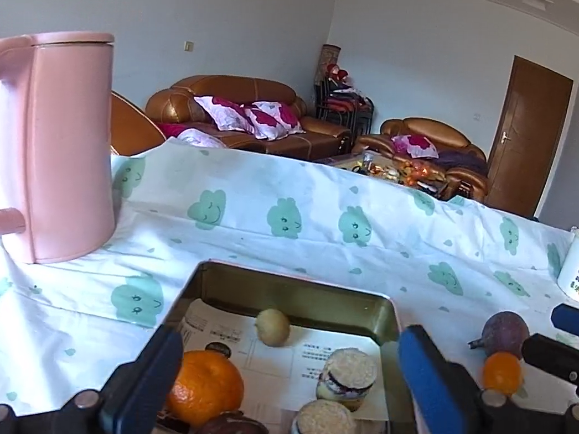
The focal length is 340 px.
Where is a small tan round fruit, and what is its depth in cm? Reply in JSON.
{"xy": [272, 325], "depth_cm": 23.6}
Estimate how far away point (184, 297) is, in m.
0.218
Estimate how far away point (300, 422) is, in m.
0.155
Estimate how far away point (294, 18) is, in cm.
345.4
